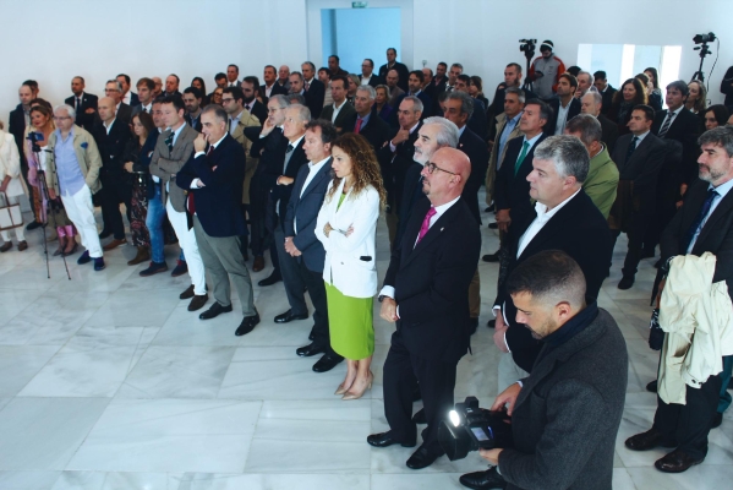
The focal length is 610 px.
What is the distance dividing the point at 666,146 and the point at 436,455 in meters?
3.45

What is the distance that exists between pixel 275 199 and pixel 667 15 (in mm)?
8602

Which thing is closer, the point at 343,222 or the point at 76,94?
the point at 343,222

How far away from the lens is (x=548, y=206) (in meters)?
2.67

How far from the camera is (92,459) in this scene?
129 inches

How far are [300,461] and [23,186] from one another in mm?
5406

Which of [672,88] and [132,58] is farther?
[132,58]

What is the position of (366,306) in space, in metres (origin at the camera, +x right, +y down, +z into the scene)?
(0.00, 0.36, 3.52)

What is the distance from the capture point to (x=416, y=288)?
2.85 m

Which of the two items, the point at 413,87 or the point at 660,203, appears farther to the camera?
the point at 413,87

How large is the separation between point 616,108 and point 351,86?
137 inches

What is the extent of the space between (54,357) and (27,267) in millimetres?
2201

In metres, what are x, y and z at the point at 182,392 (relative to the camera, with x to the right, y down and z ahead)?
(-1.17, 0.94, 3.89)

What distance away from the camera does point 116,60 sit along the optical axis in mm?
10419

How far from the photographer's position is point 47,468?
3.24 meters

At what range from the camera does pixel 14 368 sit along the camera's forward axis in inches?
168

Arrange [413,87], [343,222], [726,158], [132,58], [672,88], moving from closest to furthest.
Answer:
[726,158] < [343,222] < [672,88] < [413,87] < [132,58]

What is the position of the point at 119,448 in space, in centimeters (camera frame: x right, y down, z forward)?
(-137, 113, 336)

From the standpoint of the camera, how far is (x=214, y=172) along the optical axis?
14.3 ft

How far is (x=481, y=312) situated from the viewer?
4.89 metres

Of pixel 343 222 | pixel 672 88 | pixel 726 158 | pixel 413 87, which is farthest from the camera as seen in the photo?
pixel 413 87

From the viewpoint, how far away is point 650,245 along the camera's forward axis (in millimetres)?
5903

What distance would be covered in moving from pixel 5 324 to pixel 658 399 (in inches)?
189
